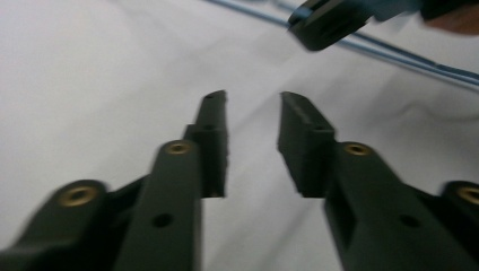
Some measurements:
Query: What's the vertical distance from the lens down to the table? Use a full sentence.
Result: The lens's height over the table is 15.2 cm.
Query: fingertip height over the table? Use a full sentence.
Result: To bring its tips level with the table, the hand must descend 6.1 cm.
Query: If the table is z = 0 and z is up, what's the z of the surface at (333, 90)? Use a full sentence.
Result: Measured up from the table, the surface at (333, 90) is at 0.0 cm.
